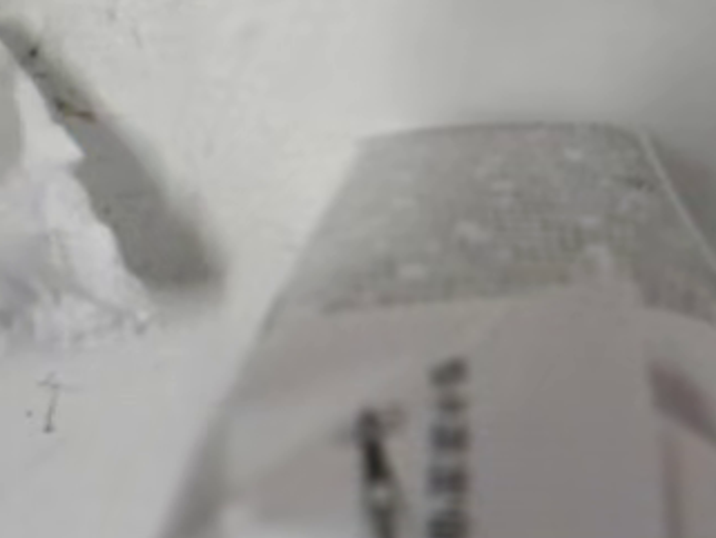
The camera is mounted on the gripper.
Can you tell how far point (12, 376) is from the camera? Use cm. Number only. 16.6
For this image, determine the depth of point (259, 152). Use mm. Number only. 151
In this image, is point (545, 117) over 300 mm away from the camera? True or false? false
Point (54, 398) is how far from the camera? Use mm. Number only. 166
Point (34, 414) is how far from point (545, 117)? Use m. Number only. 0.085
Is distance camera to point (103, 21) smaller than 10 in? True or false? true
